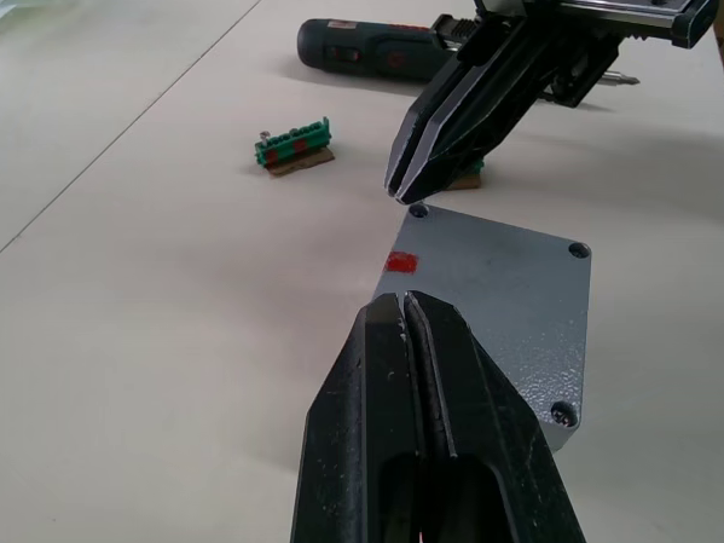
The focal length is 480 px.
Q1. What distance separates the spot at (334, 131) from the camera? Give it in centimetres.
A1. 30.9

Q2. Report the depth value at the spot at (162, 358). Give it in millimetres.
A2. 206

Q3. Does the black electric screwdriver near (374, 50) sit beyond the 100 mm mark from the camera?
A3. yes

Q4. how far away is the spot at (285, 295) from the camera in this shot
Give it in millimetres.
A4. 227

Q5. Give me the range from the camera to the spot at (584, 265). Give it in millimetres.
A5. 171

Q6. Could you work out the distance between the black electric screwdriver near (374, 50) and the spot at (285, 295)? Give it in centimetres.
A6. 19.2

